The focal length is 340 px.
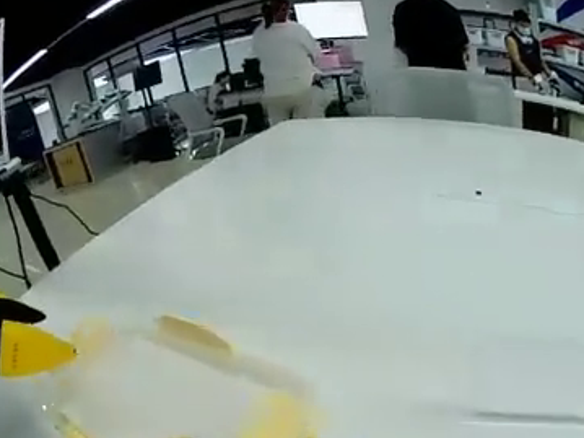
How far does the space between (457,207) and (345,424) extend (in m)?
0.307

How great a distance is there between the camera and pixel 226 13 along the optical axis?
13.888ft

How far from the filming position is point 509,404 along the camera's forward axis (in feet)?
0.478

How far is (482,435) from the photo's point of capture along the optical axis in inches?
5.24

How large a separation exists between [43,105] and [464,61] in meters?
5.767

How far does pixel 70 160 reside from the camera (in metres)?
3.850

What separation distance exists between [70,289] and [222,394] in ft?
0.811

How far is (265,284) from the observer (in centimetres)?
28.2

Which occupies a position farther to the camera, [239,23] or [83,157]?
[239,23]

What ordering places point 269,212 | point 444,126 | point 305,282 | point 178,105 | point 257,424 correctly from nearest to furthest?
point 257,424 < point 305,282 < point 269,212 < point 444,126 < point 178,105

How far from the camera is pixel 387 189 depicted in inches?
17.56

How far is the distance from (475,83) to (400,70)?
0.226 metres

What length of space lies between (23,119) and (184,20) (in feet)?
9.715

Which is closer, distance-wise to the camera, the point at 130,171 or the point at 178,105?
the point at 178,105

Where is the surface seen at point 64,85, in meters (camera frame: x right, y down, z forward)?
(-3.630, -2.428, 4.498)

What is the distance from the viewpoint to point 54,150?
388.0cm

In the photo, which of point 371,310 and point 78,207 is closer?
point 371,310

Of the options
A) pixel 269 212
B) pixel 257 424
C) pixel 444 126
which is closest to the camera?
pixel 257 424

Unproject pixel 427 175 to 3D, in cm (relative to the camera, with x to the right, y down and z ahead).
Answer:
(20.6, -7.2, 49.2)

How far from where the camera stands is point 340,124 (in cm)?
94.2

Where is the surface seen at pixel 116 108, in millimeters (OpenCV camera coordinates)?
(-2480, -1726, 4379)

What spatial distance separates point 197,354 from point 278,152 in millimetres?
547

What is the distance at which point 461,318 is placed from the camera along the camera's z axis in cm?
21.7
